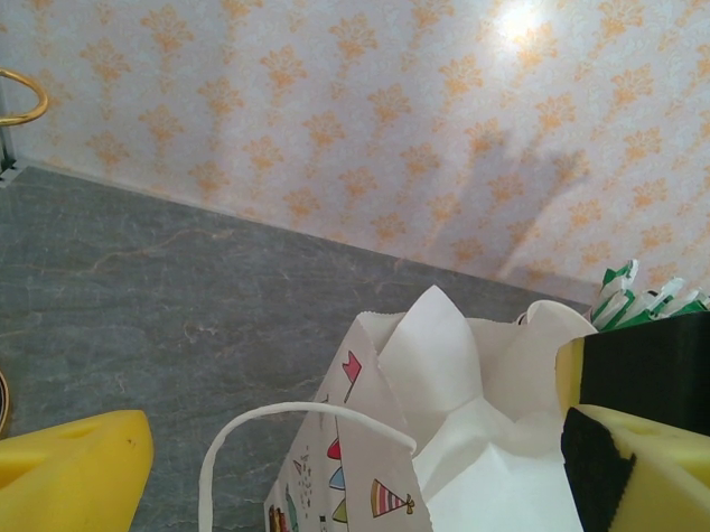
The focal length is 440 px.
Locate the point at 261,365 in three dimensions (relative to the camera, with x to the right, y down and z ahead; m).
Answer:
(-0.105, 0.112, 0.493)

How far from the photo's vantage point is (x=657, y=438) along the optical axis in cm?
7.4

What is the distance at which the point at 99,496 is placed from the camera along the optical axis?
77 millimetres

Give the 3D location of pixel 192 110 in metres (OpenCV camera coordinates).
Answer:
(-0.218, -0.208, 0.585)

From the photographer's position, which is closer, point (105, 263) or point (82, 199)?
point (105, 263)

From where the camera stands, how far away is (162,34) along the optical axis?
1.717 feet

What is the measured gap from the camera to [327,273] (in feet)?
2.096

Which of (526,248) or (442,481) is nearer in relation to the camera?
(442,481)

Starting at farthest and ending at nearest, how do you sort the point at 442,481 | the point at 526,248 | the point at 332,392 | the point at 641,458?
the point at 526,248 > the point at 332,392 > the point at 442,481 > the point at 641,458

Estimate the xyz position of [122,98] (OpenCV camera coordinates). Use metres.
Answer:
(-0.306, -0.221, 0.573)

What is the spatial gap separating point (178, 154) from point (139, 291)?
0.732 ft

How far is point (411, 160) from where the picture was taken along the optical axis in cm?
63.6

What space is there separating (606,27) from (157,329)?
626 millimetres

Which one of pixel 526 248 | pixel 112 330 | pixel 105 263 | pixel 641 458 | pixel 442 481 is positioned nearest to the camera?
pixel 641 458

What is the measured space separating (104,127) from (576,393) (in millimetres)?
657

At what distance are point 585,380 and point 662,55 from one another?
0.577 meters

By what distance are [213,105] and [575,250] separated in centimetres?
61.3

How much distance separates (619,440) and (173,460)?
0.408 m

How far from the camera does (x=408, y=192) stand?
0.670 m

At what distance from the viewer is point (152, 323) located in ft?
1.592

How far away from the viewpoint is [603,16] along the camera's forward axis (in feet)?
1.685

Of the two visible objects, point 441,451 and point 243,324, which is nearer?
point 441,451

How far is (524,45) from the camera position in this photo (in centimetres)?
53.4
